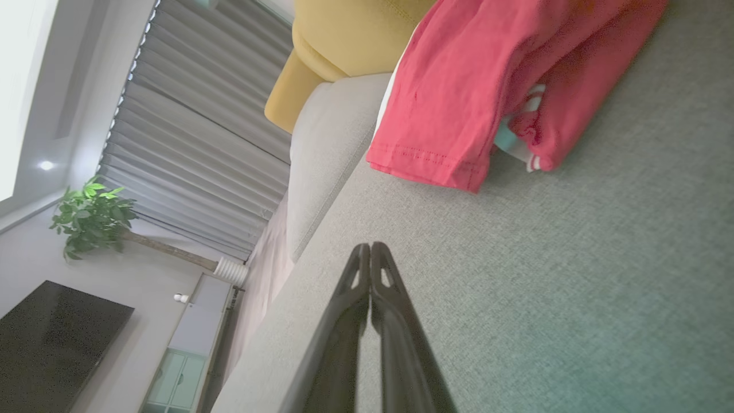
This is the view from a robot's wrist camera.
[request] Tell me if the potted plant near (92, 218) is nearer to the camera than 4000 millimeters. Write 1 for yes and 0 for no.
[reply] 1
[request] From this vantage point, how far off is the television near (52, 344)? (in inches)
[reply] Approximately 76.6 inches
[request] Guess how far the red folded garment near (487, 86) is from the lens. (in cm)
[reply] Approximately 14.7 centimeters
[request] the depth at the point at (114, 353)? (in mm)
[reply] Approximately 2203 millimeters
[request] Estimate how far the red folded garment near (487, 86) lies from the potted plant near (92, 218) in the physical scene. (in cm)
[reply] Approximately 389.0 centimeters
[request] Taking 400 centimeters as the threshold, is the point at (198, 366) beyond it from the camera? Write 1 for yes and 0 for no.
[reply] 0
